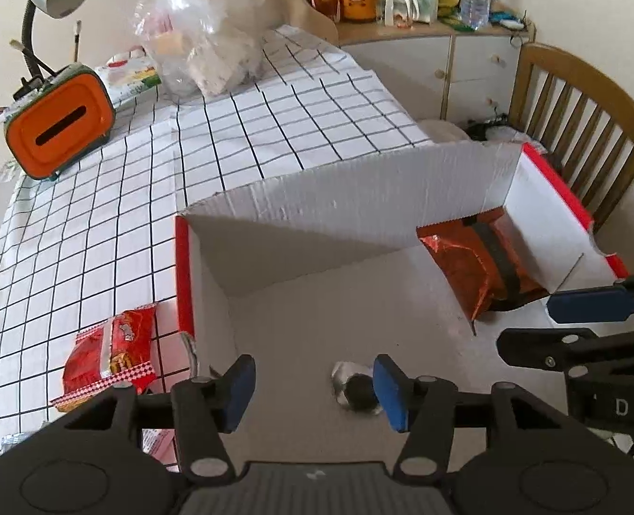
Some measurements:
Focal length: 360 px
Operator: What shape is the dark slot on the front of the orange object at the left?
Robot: A long, narrow strip
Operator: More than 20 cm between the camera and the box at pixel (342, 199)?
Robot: yes
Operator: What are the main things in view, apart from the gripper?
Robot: Open box, shiny packets, checked cloth, wooden chair, plastic bag, cabinet
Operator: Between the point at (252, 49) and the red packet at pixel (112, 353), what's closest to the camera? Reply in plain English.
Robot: It's the red packet at pixel (112, 353).
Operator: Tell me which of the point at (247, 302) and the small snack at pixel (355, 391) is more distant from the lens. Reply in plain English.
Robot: The point at (247, 302) is further away.
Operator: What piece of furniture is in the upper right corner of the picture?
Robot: It is a wooden chair with a slatted back.
